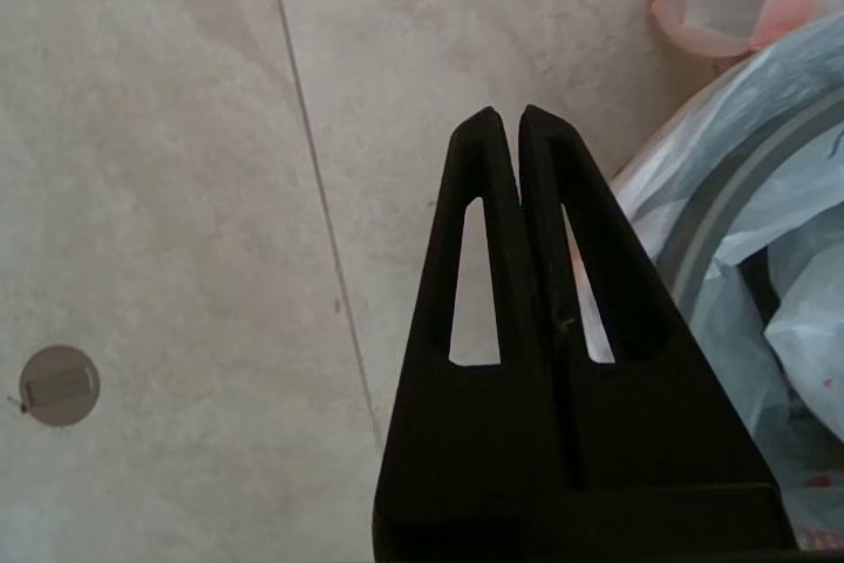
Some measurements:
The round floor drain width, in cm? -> roughly 6.4 centimetres
